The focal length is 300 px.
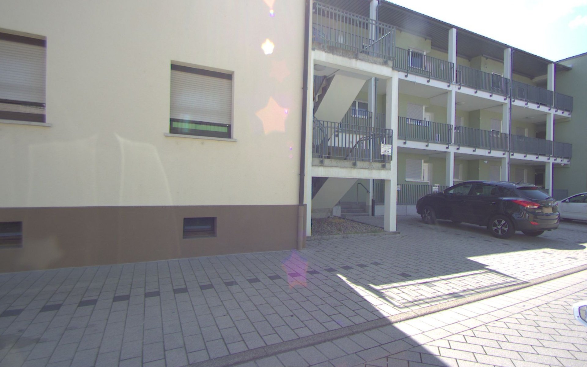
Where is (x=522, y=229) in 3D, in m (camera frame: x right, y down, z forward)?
(7.23, 1.35, 9.61)

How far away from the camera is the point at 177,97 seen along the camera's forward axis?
5811 mm

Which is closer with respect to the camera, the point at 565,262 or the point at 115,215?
the point at 115,215

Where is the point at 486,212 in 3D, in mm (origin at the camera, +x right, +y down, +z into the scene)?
(5966, 794, 9391)

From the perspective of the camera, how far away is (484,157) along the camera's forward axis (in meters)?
16.6

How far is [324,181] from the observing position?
10340 mm

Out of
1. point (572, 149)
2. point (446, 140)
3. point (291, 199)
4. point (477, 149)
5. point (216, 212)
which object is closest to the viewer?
point (216, 212)

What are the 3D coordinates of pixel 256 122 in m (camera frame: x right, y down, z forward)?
(-0.82, -1.28, 6.29)

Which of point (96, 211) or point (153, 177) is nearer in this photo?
point (96, 211)

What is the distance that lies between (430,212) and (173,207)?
9.23 meters

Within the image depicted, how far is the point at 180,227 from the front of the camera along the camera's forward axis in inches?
233

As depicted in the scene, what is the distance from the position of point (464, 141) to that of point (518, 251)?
14.6 m

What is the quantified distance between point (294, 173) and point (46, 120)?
176 inches

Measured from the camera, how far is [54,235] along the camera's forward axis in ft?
15.8

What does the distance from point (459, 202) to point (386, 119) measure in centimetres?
393

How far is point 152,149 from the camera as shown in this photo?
5.47 meters

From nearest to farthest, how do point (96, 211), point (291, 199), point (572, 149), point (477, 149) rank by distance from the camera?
point (96, 211) < point (291, 199) < point (477, 149) < point (572, 149)

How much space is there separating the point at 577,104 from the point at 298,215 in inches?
941

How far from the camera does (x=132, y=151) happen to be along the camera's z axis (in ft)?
17.5

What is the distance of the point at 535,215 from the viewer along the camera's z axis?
28.4ft

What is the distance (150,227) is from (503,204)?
30.8ft

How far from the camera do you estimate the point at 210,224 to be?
6.13m

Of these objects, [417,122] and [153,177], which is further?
[417,122]
